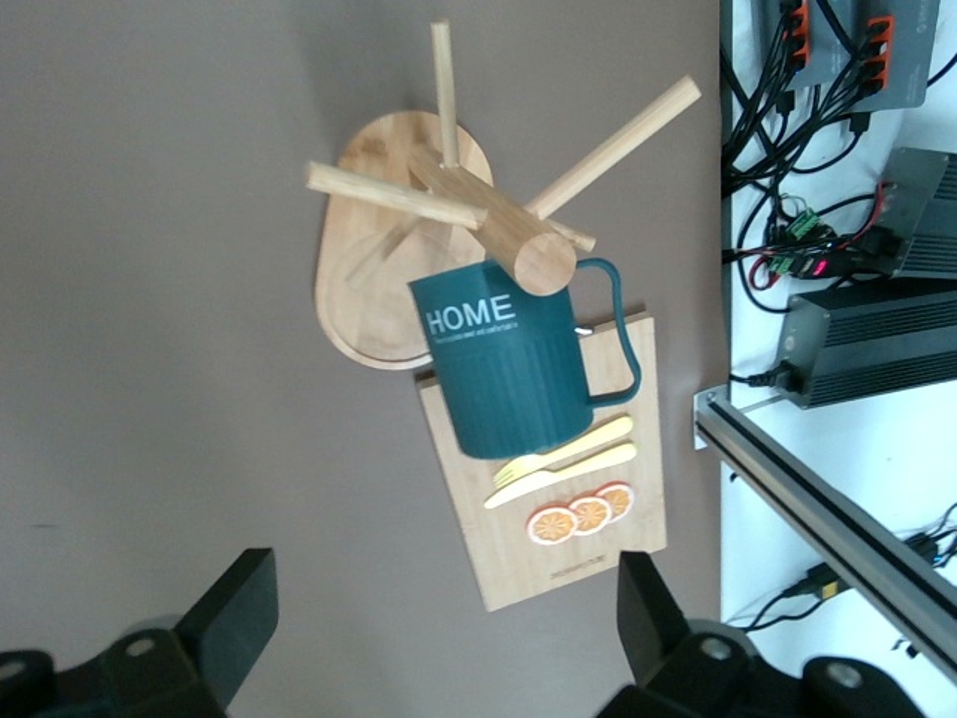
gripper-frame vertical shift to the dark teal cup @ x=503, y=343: up by 6 cm
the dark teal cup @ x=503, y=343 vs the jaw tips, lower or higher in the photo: higher
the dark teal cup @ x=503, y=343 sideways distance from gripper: right by 2 cm
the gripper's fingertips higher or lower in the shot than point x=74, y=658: higher
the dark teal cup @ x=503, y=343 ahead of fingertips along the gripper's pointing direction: 11 cm
